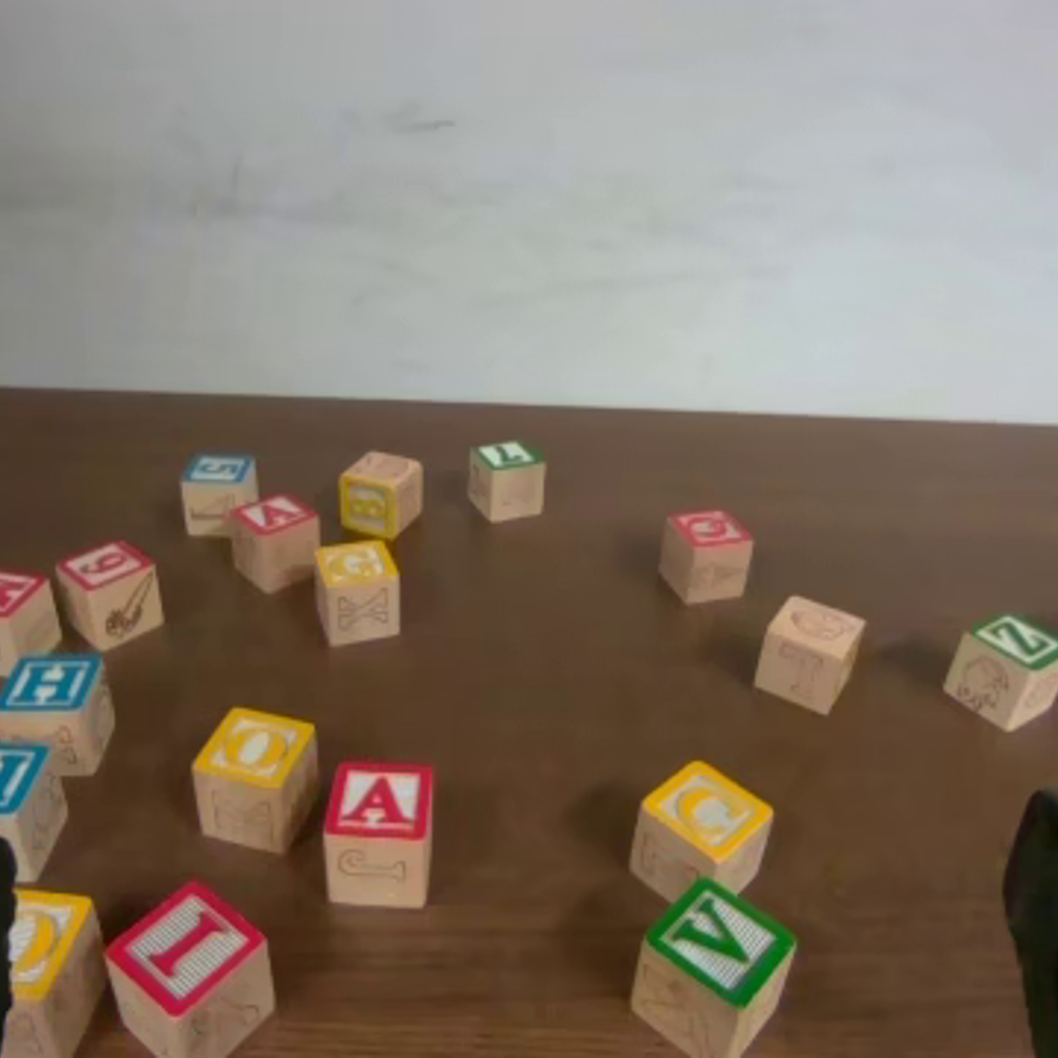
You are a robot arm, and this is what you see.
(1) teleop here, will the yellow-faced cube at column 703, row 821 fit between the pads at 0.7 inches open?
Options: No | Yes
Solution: No
